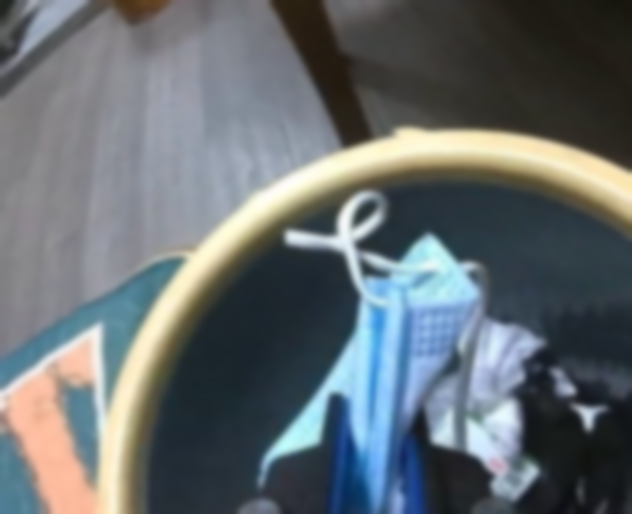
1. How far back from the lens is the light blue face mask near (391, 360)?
approx. 9.7 cm
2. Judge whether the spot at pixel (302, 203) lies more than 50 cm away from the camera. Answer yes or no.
no
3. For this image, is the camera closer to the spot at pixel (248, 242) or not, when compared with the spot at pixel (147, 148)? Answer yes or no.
yes
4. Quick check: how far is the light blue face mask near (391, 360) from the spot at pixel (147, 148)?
approx. 80.7 cm
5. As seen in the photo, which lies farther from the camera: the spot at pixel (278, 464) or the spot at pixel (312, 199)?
the spot at pixel (312, 199)
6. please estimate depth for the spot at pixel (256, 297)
approx. 24.3 cm
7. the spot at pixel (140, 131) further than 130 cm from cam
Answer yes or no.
no
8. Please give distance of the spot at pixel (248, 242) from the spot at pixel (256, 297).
approx. 2.8 cm
